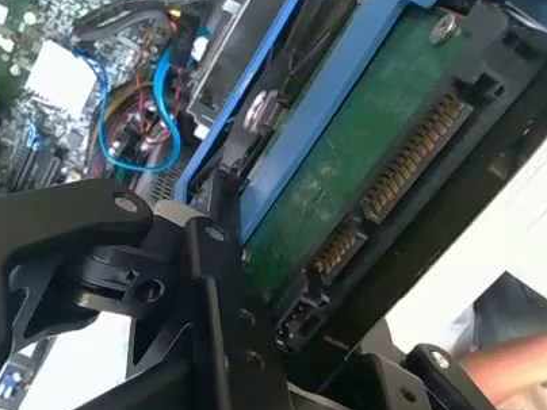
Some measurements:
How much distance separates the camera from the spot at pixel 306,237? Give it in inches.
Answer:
4.5
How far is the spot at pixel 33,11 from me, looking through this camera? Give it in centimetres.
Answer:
39.4
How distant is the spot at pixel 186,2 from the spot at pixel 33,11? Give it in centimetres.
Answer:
17.5
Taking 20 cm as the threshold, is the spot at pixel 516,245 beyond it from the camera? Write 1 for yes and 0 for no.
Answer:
1
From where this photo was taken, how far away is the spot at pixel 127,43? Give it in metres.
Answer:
0.410
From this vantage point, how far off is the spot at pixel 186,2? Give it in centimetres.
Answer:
28.5
